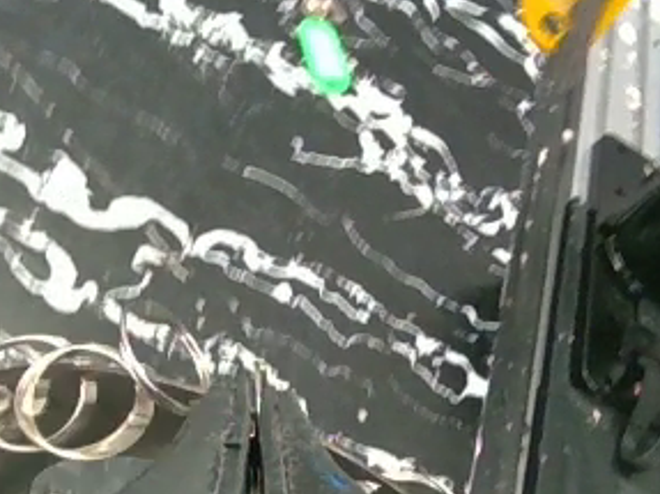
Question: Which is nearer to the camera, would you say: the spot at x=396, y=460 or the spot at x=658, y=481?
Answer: the spot at x=396, y=460

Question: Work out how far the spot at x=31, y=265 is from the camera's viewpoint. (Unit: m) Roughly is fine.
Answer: 0.32 m

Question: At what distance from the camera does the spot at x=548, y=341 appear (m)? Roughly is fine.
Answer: 0.44 m

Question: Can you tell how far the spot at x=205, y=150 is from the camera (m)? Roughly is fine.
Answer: 0.40 m

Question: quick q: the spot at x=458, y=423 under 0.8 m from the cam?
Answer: yes

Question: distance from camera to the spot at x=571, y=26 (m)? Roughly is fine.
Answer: 0.22 m

